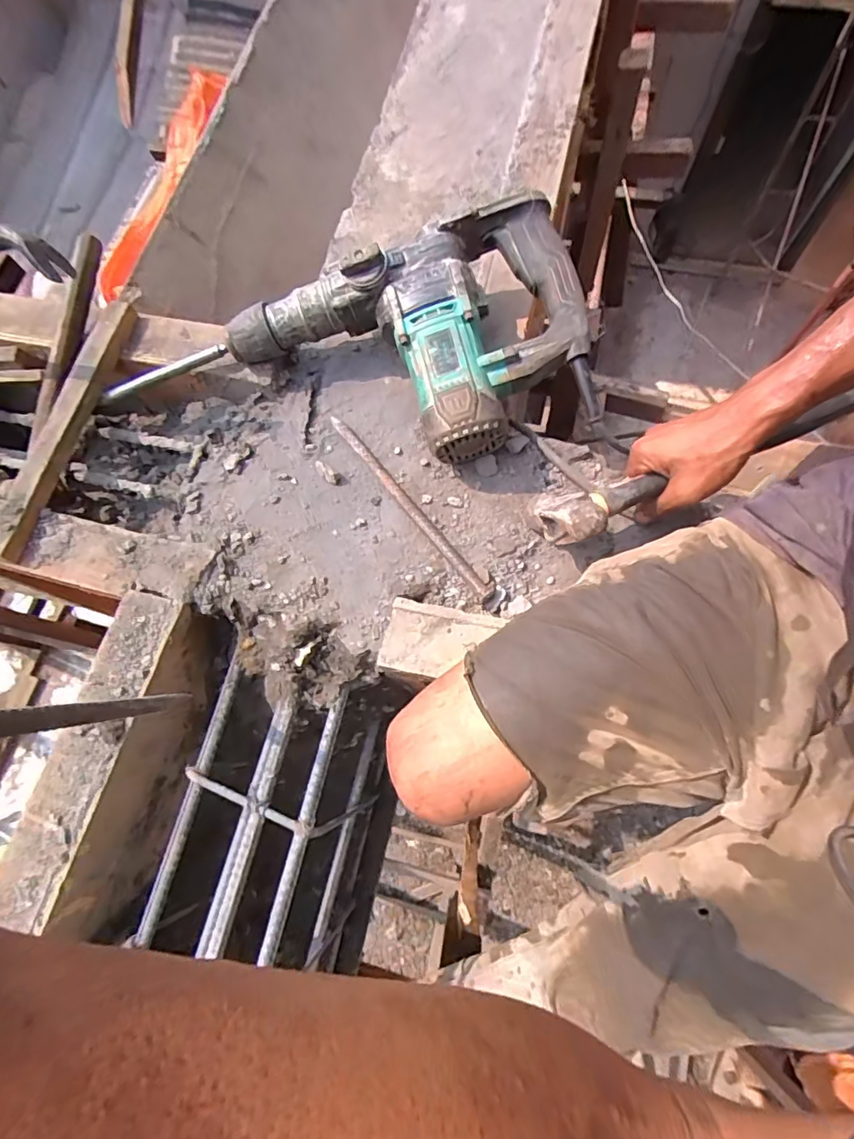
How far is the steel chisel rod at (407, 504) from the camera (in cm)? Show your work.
Edge pixels: (336, 417), (492, 598)
Real size ≈ 25.3 cm
Size in pixels = √((492 − 336)² + (598 − 417)²) = 239 px
Focal length ≈ 530 px
Depth = focal length × real size ÷ size in pixels = 530 × 25.3 ÷ 239 = 56.1 cm
